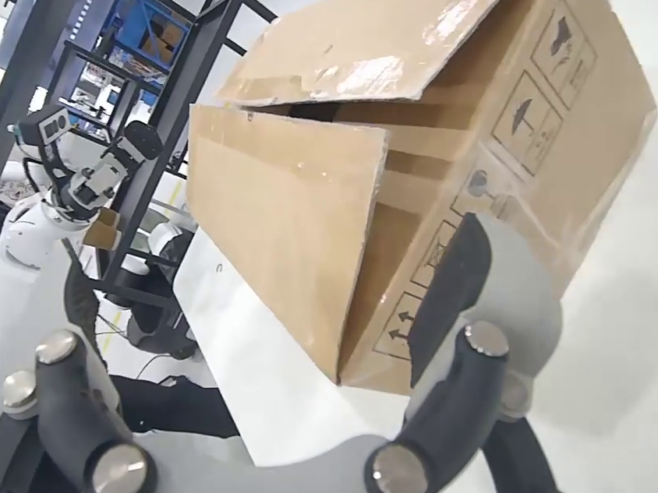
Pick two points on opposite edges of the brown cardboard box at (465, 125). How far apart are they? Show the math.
Actual span: about 27.3 cm
Opposite edges: (239, 272), (620, 26)
Apparent span = sqrt((620 - 239)^2 + (272 - 26)^2) = 454 px
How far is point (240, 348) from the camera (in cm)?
54.6
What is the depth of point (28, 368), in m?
0.08
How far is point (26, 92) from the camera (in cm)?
83.7
